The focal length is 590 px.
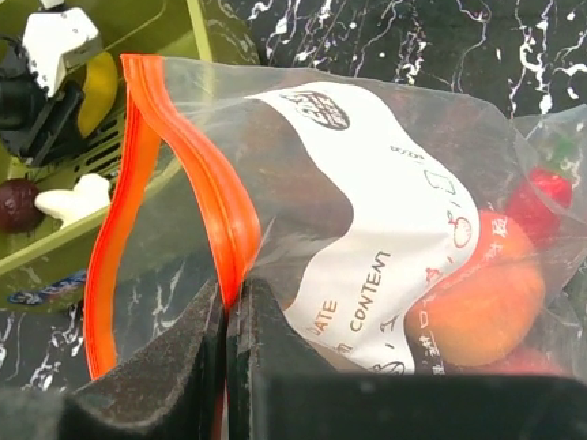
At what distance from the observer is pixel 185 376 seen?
0.085m

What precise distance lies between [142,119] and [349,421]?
0.160m

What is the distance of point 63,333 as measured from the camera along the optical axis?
619 mm

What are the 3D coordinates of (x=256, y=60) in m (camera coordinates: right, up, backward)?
(-0.037, 0.155, -0.576)

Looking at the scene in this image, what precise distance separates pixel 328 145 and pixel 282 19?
470 millimetres

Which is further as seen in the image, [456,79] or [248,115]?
[456,79]

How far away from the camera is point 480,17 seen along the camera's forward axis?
20.18 inches

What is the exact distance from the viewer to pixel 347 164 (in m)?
0.175

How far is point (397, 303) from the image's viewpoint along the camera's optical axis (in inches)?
7.17

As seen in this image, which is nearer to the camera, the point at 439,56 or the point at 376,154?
the point at 376,154

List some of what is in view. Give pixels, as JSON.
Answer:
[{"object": "clear zip-top bag", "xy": [394, 230]}]

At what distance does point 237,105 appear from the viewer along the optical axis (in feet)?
0.573

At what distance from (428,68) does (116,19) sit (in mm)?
315

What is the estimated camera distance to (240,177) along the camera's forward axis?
0.146 m

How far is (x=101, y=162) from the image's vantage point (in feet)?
2.076

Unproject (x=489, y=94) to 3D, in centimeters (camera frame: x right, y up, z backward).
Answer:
(15.9, 10.2, -48.9)

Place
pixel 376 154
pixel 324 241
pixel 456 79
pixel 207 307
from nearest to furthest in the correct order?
pixel 207 307, pixel 324 241, pixel 376 154, pixel 456 79
